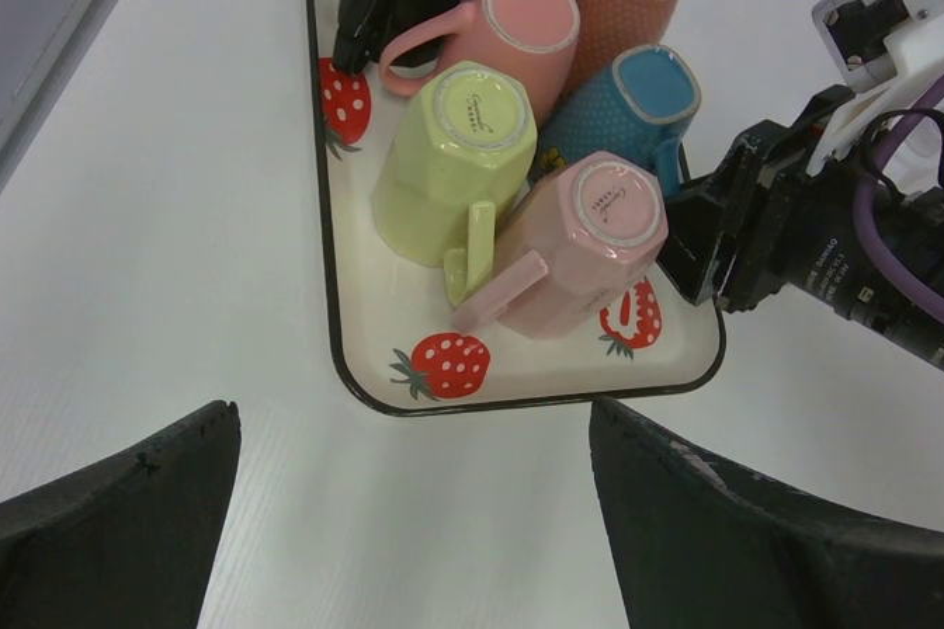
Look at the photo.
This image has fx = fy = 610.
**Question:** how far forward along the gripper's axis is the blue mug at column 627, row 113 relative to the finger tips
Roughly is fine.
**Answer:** about 23 centimeters

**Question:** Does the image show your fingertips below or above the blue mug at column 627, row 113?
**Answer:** below

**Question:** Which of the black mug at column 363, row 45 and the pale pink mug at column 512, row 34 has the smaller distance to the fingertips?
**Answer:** the pale pink mug

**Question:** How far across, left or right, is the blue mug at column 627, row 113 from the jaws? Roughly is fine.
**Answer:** 12 centimeters to the right

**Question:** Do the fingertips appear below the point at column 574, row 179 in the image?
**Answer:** yes

